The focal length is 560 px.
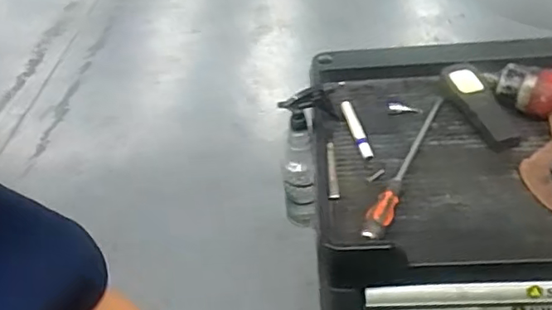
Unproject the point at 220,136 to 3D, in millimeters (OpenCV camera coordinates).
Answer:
(-219, -73, 2171)

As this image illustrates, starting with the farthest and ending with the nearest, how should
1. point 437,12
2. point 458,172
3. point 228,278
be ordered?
point 437,12, point 228,278, point 458,172

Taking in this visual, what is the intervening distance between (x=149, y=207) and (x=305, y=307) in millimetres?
740

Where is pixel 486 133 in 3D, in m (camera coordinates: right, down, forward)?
(0.333, -0.035, 0.879)

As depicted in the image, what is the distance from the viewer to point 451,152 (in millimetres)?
871

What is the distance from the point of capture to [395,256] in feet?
2.359

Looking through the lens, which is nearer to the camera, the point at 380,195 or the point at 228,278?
the point at 380,195

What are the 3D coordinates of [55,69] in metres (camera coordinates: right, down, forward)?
(-0.924, -0.359, 2.323)

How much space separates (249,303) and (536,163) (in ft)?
4.187

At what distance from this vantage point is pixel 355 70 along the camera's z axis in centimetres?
100.9

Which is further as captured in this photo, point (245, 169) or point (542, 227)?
point (245, 169)

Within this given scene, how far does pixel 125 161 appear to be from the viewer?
87.06 inches

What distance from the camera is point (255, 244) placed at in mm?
1935

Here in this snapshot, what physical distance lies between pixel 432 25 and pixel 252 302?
4.813ft

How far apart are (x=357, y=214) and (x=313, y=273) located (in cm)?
105.6

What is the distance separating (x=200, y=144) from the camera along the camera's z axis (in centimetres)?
218.4

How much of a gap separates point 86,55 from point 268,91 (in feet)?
2.565

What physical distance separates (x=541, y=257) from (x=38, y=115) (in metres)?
1.876

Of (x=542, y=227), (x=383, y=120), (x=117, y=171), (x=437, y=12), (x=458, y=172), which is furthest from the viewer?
(x=437, y=12)

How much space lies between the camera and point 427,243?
0.753m

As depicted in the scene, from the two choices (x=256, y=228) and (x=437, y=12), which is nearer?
(x=256, y=228)

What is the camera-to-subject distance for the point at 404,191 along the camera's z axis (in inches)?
31.59

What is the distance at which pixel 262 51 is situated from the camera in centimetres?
232.7
